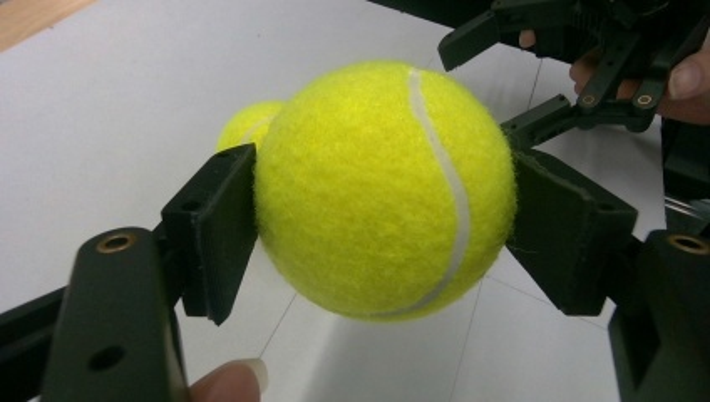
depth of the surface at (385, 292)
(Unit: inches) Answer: 3.3
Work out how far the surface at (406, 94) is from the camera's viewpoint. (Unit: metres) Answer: 0.082
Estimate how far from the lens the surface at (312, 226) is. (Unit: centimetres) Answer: 8.4
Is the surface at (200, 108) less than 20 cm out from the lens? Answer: no
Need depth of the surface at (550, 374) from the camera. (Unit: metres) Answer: 0.186
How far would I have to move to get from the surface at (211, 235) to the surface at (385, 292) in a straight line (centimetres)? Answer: 4.1
